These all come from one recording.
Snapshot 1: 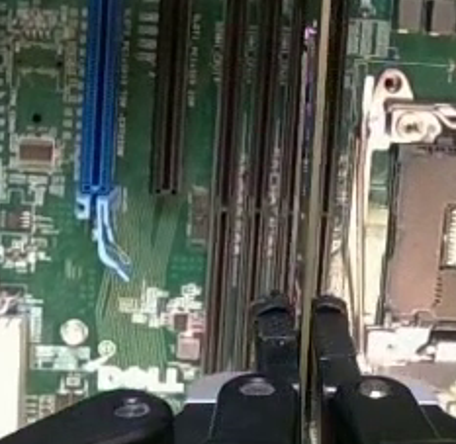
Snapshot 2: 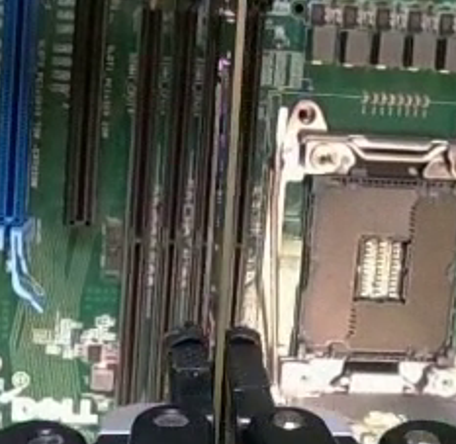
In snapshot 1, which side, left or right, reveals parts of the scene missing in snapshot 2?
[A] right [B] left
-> B
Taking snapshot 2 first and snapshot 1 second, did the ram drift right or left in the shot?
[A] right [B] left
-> A
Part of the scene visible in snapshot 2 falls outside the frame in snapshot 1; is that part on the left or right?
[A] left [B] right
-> B
